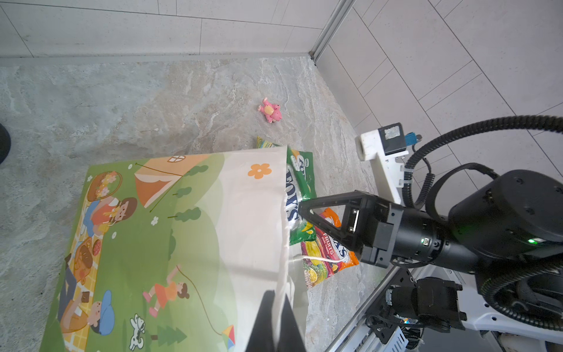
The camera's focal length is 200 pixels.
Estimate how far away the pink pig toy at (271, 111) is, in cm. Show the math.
True size ≈ 6.3 cm
Edges: (261, 105), (281, 118)
Size in the image = √((281 - 261)² + (118 - 105)²) = 24 px
Distance = focal length · true size / size in the image = 200 · 6.3 / 24 = 52.5 cm
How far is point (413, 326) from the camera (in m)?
0.455
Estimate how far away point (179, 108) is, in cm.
43.8
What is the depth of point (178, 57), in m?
0.487
